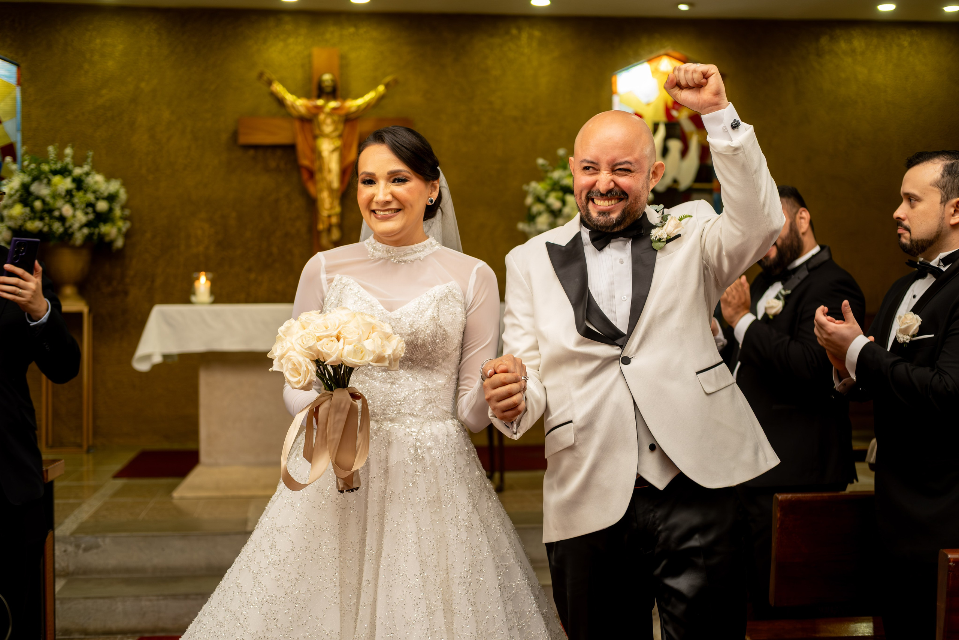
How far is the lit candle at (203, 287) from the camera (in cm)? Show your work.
Edge pixels: (202, 271), (202, 303)
Physical size ≈ 17.6 cm
Size in pixels = 303 − 271 = 32 px
Focal length ≈ 1410 px
Distance = focal length × physical size / size in pixels = 1410 × 17.6 / 32 = 775.5 cm
